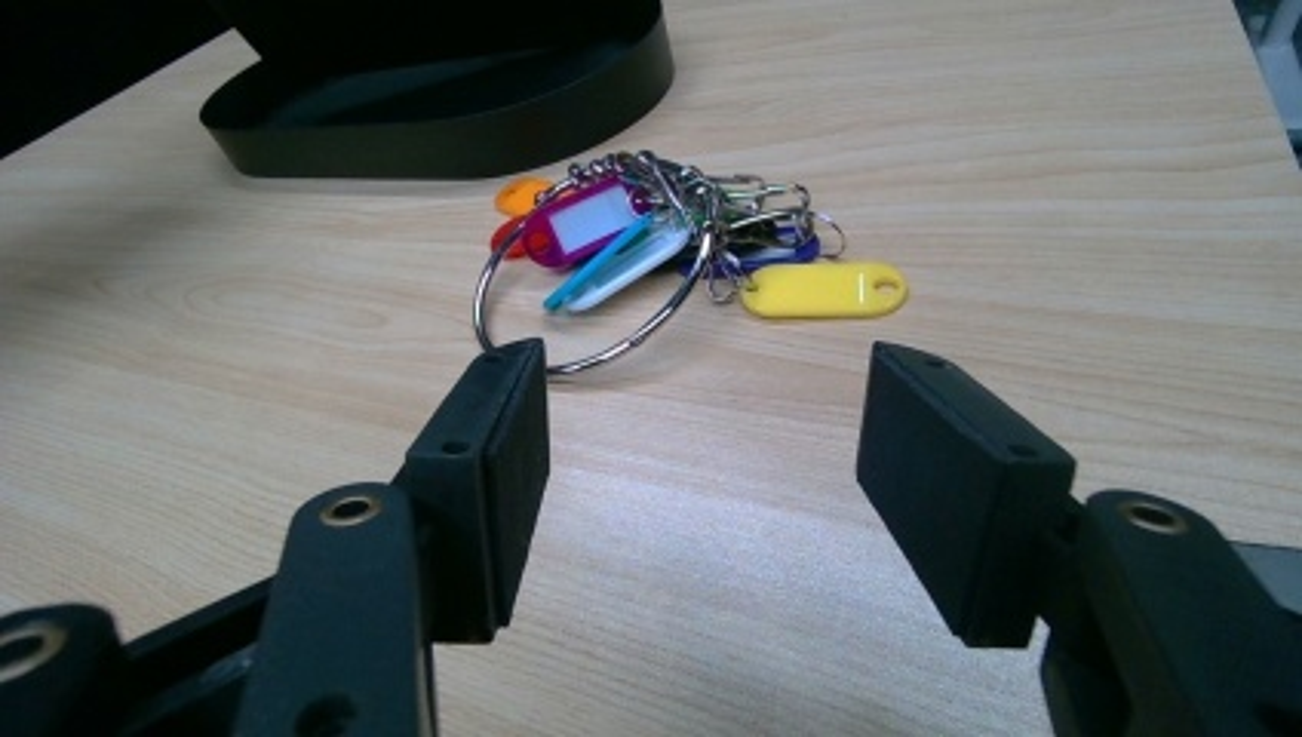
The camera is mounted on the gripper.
(1) How long is it, the yellow tag near x=830, y=287?
Solution: Around 4.7 centimeters long.
(2) Find the distance between the yellow tag near x=830, y=287 and the camera.
Solution: Approximately 19.7 centimeters.
